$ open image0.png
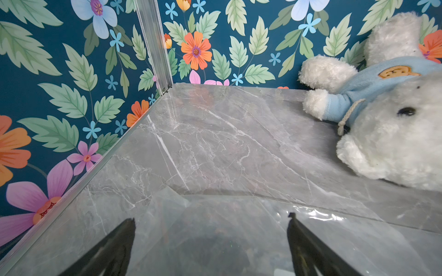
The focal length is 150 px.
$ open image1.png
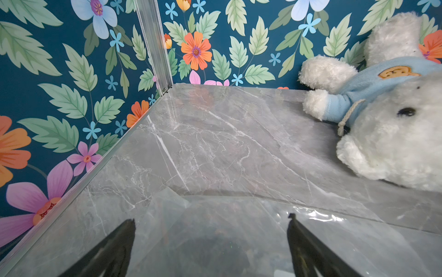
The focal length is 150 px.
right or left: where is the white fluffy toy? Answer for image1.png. right
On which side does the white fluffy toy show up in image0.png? right
